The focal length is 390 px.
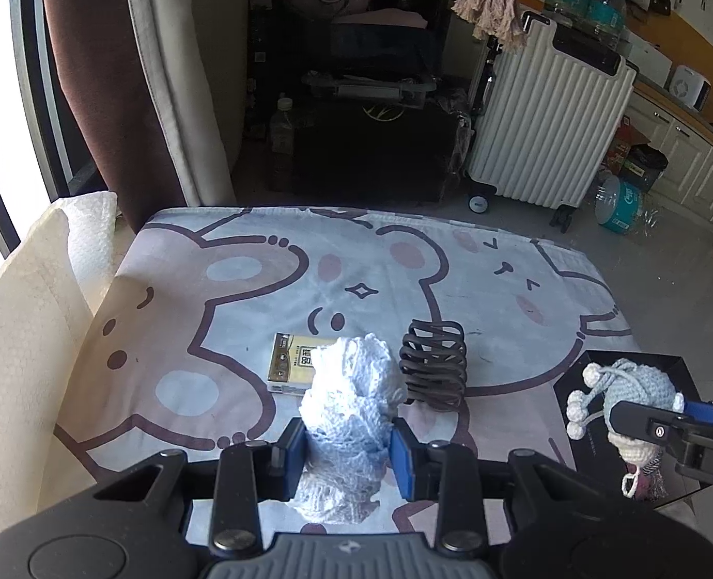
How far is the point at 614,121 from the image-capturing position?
737 mm

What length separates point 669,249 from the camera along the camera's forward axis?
44.30 inches

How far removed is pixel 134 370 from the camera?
1.100 ft

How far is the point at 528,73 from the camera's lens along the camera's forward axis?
69.4cm

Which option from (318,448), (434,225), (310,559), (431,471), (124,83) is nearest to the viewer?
(310,559)

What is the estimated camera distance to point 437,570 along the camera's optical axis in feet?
0.158

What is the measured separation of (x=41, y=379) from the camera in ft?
0.843

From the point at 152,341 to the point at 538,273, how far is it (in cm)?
51.7

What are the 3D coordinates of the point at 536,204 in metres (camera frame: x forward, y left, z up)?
(0.948, -0.483, 0.243)

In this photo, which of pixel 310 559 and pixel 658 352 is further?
pixel 658 352

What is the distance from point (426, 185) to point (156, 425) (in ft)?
2.438

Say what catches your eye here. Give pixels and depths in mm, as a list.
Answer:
- bear-print tabletop (226,291): 420 mm

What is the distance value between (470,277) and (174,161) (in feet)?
1.354

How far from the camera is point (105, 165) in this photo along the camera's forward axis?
391 millimetres

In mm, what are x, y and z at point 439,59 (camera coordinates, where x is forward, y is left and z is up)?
(783, -195, 552)

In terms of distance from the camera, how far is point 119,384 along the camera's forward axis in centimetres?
32.2

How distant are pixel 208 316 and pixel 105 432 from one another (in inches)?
6.51

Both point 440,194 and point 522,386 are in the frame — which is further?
point 440,194
